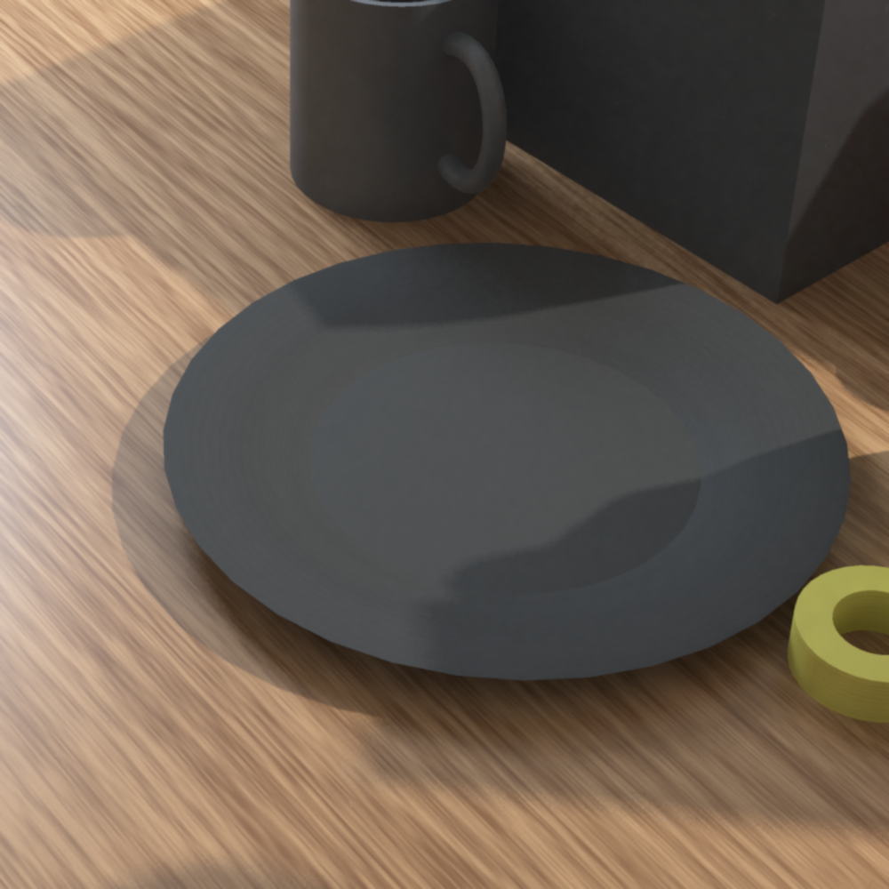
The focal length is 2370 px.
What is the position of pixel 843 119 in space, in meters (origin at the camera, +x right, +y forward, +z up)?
(0.158, 0.943, 0.129)

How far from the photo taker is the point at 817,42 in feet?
2.961

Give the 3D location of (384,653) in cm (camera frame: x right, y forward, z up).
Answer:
(-2.0, 78.9, -7.0)

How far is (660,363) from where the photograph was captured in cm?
93.2

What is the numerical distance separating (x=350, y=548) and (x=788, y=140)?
24.8cm

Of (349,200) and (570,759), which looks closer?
(570,759)

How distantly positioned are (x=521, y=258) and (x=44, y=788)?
0.326 metres

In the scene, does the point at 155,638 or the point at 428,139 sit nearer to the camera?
the point at 155,638

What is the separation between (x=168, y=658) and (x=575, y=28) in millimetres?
351

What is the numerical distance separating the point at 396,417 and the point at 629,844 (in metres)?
0.221

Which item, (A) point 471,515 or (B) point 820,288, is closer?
(A) point 471,515

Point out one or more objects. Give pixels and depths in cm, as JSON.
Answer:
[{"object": "mug", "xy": [395, 105], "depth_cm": 97.8}]

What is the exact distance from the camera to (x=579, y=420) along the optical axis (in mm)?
908

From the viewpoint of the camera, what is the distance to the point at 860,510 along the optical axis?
34.65 inches

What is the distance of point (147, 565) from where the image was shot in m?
0.841

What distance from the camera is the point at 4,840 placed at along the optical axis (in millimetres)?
740

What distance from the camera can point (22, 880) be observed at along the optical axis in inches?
28.66

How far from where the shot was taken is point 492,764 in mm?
774
